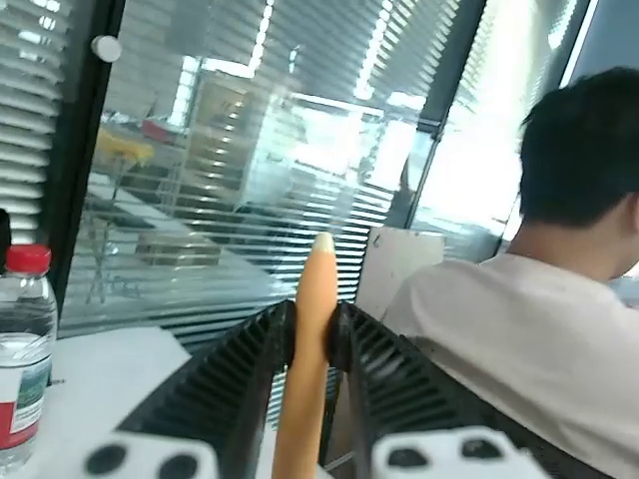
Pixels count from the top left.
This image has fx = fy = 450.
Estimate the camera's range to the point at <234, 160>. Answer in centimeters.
86.4 centimeters
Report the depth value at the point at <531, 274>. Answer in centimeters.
51.4 centimeters
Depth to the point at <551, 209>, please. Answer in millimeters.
512 millimeters
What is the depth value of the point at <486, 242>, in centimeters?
187.9 centimeters
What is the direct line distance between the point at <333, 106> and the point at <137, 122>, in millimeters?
449 millimeters
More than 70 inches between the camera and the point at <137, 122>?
no
